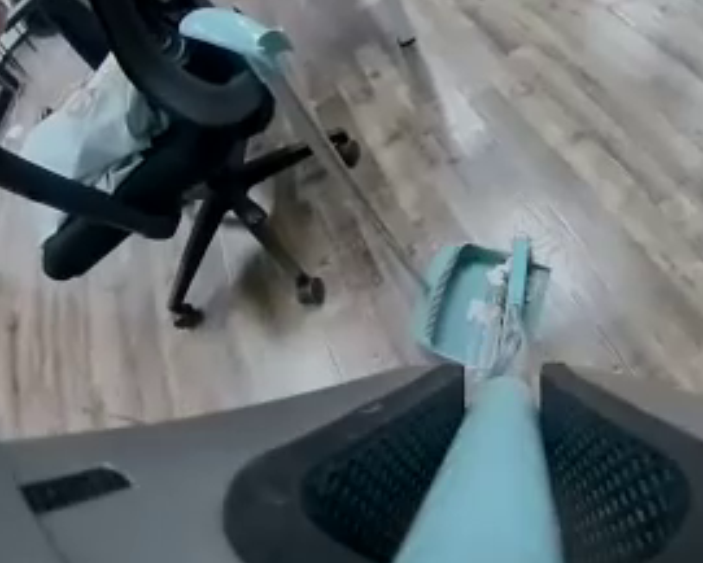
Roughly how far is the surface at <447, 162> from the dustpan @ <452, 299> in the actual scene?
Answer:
Around 361 mm, point to point.
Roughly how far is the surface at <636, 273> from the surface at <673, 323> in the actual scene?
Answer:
Around 130 mm, point to point.
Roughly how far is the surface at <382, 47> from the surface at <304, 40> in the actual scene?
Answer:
Around 379 mm, point to point.
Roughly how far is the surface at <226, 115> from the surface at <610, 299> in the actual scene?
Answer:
Around 805 mm, point to point.
